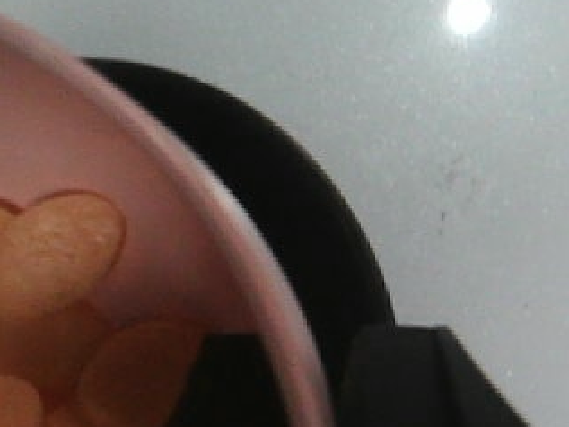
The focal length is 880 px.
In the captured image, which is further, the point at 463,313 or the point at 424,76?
the point at 424,76

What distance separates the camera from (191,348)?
0.461ft

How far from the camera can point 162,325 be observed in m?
0.14

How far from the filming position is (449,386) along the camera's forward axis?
0.10m

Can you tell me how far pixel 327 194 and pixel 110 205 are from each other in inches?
3.43

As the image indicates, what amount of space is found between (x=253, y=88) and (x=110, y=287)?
184mm

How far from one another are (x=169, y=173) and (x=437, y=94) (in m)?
0.19

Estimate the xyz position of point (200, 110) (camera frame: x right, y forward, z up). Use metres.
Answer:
(-0.022, 0.233, 0.027)

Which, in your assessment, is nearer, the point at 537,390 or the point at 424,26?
the point at 537,390

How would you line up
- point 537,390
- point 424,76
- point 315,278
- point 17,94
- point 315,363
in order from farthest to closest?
point 424,76, point 537,390, point 315,278, point 17,94, point 315,363

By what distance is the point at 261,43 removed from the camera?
0.33m

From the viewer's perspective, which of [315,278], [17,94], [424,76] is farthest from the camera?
[424,76]

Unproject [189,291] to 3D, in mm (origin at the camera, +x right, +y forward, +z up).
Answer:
(-15, 145, -13)

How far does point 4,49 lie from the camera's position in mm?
126

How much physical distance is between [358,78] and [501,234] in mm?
76

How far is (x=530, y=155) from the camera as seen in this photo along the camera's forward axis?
1.004 ft

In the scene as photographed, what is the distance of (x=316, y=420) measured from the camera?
97 mm

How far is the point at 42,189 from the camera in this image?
147mm

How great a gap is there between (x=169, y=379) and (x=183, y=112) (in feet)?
0.35

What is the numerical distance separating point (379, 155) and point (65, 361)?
0.18 m

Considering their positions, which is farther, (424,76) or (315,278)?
(424,76)

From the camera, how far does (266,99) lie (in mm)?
321

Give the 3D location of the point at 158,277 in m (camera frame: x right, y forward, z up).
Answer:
(-0.021, 0.147, -0.010)
